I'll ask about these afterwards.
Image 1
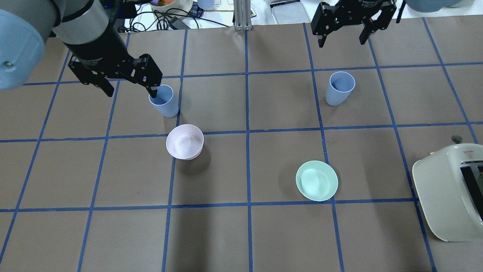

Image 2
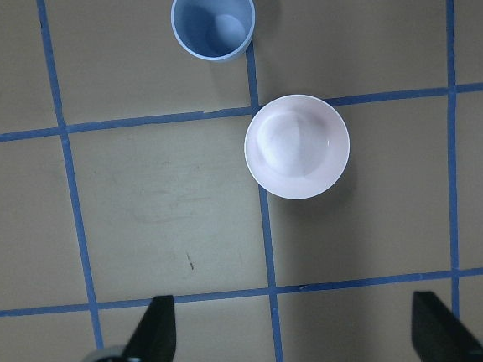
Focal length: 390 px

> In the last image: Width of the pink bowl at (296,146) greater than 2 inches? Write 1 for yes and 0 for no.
1
